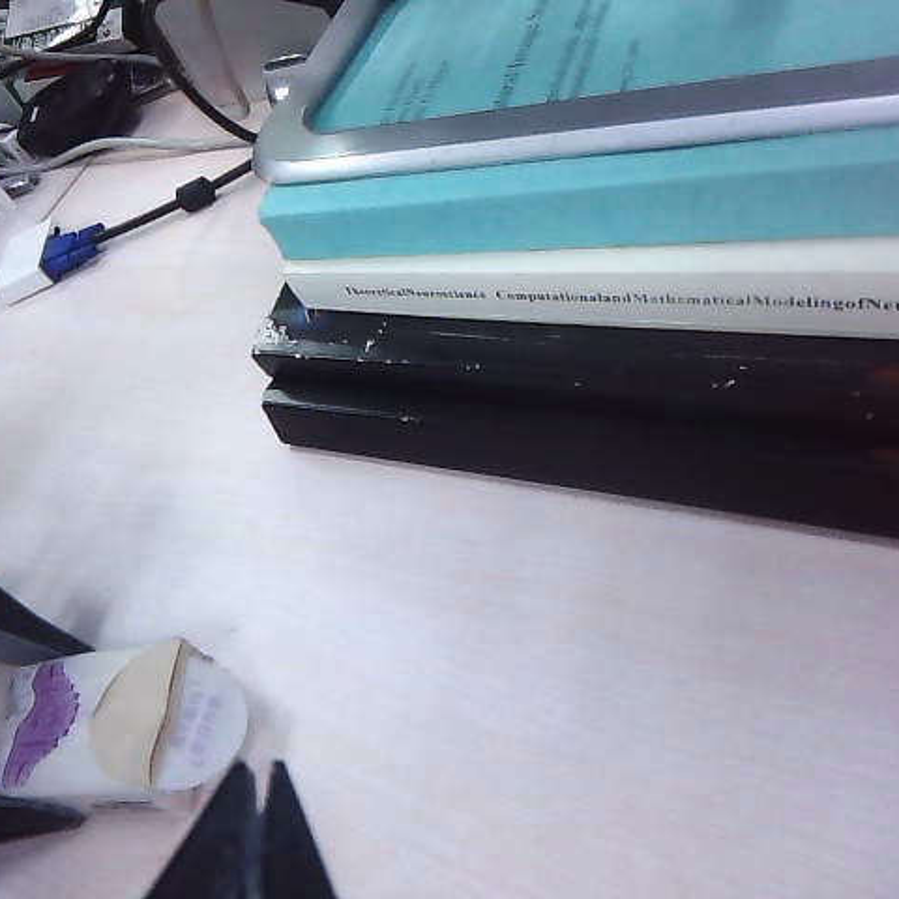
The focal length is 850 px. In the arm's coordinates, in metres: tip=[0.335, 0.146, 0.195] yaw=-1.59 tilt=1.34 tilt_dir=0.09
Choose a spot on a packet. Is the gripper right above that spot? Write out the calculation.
Packet: pixel (113, 720)
Spot straight below the gripper: below the picture
Offset right in the picture ≈ -0.138 m
Offset up in the picture ≈ 0.091 m
Picture right, in the arm's axes = (cos(yaw), sin(yaw)) = (cos(-1.59), sin(-1.59)) = (-0.019, -1.000)
Picture up, in the arm's axes = (-sin(yaw), cos(yaw)) = (1.000, -0.019)
Move = offset right * picture right + offset up * picture up = -0.138 * (-0.019, -1.000) + 0.091 * (1.000, -0.019) = (0.094, 0.136) m
Goal = tip + move = (0.335, 0.146) + (0.094, 0.136) = (0.429, 0.282) m
Length of the move = sqrt(0.094^2 + 0.136^2) = 0.165 m
Lined up (within 0.02 m)? 0.165 >= 0.02, so no
